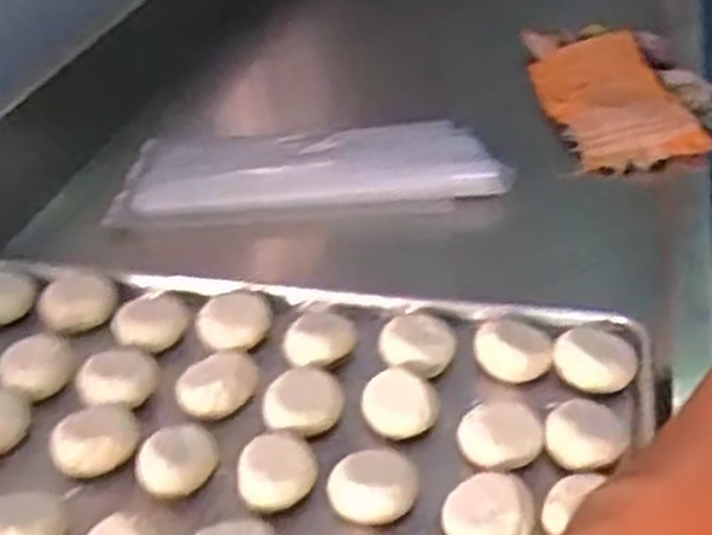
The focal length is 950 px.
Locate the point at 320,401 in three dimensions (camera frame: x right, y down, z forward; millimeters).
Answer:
(-26, 99, 700)

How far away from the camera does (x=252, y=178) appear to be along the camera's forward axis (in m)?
1.02

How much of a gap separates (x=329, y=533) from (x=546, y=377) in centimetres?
22.0

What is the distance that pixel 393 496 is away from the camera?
628 mm

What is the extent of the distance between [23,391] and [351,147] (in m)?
0.47

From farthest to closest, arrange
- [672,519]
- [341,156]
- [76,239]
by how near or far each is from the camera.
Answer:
[341,156] > [76,239] > [672,519]

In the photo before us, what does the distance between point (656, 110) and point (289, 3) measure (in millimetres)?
738

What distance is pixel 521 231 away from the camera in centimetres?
97.4

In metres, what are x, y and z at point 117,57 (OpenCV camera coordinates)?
(-0.337, -0.297, 1.355)

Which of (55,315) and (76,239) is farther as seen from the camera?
(76,239)

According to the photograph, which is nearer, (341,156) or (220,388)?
(220,388)

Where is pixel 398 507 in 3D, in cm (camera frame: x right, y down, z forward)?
(2.8, 15.9, 62.7)

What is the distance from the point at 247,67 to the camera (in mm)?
1649

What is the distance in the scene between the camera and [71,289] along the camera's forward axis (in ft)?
2.74

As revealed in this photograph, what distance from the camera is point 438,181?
98.9cm

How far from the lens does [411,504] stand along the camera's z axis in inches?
24.75

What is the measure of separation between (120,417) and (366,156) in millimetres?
439

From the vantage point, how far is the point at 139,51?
1.37 m

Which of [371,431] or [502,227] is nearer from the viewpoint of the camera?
[371,431]

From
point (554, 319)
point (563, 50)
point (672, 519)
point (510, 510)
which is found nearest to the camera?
point (672, 519)

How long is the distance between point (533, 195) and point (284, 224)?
0.26 meters

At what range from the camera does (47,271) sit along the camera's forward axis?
870mm

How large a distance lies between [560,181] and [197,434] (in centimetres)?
51.2
